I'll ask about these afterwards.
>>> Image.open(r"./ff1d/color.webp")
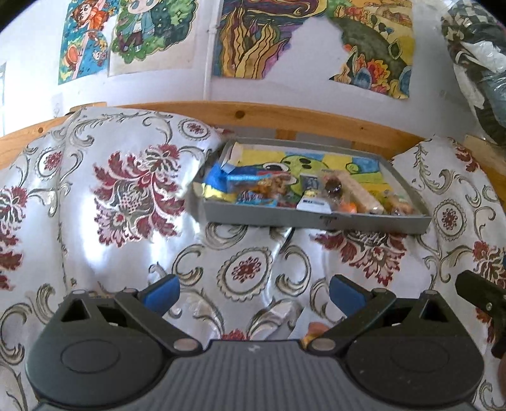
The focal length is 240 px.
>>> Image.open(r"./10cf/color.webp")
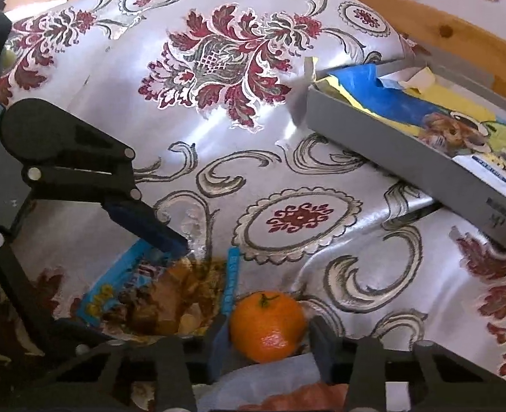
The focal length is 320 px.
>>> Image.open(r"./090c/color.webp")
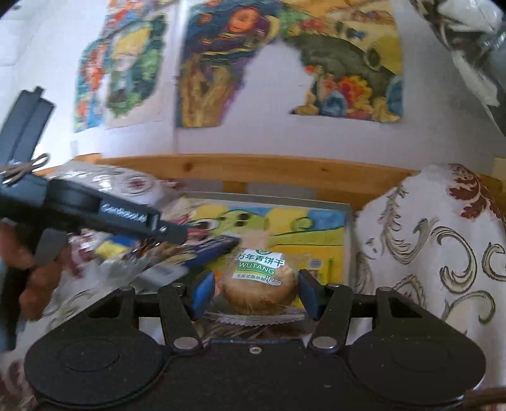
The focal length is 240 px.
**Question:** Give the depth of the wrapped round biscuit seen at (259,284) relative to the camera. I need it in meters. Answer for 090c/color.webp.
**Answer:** 0.126 metres

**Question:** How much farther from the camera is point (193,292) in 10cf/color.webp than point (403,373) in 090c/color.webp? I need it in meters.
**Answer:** 0.135 metres

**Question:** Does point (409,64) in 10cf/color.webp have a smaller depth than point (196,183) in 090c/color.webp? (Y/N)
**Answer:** Y

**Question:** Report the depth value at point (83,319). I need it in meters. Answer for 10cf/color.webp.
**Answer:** 0.159 metres

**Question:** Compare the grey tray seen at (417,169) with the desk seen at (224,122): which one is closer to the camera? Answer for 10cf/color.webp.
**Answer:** the grey tray

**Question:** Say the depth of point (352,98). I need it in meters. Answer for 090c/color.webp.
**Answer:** 0.413 metres

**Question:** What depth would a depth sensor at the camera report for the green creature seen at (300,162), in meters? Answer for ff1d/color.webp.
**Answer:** 0.482 metres

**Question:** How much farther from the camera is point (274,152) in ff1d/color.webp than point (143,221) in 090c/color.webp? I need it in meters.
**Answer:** 0.355 metres

